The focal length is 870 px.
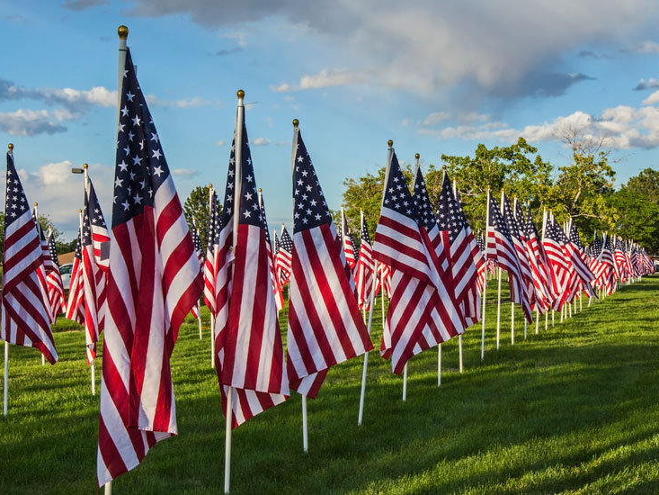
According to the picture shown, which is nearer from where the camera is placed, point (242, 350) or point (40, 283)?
point (242, 350)

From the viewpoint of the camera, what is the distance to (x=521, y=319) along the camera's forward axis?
2952 centimetres

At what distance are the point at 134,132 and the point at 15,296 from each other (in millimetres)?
6619

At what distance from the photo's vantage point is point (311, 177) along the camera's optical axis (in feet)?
32.6

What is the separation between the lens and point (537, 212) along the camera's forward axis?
1660 inches

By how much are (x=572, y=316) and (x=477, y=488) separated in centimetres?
2451

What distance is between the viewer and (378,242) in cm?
1250

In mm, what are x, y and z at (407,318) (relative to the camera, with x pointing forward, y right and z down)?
(12807, 1161, 1042)

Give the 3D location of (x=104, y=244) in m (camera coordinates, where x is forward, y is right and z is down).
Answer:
(14.50, -3.61, -0.05)

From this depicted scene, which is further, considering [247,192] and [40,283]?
[40,283]

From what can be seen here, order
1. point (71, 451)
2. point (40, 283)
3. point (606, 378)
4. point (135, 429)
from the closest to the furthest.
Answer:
point (135, 429)
point (71, 451)
point (40, 283)
point (606, 378)

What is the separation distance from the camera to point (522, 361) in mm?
18131

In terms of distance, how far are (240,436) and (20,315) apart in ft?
13.3

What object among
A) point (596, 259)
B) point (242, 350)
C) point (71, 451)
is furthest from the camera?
point (596, 259)

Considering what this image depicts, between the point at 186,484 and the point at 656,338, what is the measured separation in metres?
17.1

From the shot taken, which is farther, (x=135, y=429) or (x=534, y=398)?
(x=534, y=398)

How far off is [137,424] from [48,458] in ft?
12.2

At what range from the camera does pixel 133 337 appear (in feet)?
22.6

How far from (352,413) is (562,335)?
12.9m

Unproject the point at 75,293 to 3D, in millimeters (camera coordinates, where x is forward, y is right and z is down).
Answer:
(24335, -6814, 1254)

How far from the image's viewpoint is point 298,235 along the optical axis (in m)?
9.73

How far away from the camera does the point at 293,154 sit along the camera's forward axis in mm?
10084

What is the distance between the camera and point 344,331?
33.0 feet
